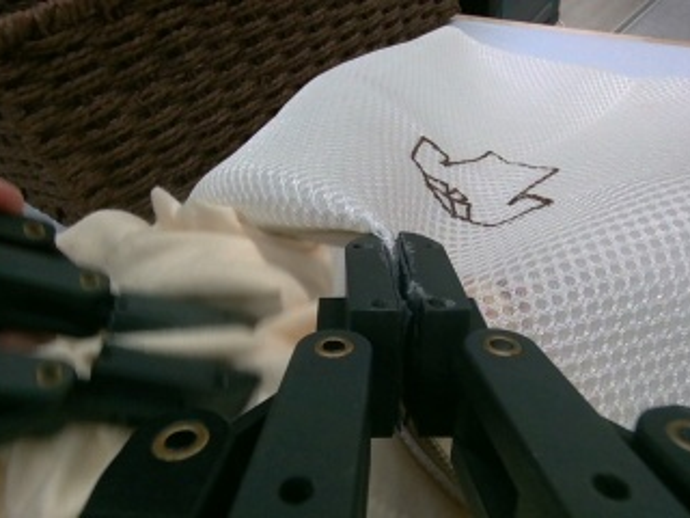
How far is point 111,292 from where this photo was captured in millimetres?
113

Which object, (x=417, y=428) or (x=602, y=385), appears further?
(x=602, y=385)

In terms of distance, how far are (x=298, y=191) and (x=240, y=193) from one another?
2.4cm

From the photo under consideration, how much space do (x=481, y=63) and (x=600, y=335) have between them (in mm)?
272

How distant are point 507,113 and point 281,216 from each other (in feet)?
0.689

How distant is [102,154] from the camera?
24.9cm

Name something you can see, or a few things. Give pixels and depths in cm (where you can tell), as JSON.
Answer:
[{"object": "mesh bag", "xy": [606, 216]}, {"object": "garment", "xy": [199, 253], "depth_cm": 13.5}]

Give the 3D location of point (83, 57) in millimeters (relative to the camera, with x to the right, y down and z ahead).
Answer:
(-124, -96, 225)

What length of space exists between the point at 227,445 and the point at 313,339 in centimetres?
2.2

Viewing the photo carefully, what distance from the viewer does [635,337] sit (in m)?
0.116

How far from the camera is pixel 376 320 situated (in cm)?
8.1

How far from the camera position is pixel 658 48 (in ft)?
1.095

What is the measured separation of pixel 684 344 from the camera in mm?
119

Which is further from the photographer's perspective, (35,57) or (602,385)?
(35,57)

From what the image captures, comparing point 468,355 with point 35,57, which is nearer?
point 468,355

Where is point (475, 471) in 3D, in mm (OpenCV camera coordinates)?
(19, 31, 68)

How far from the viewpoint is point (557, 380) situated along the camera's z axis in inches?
2.51

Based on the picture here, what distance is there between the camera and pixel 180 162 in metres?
0.280
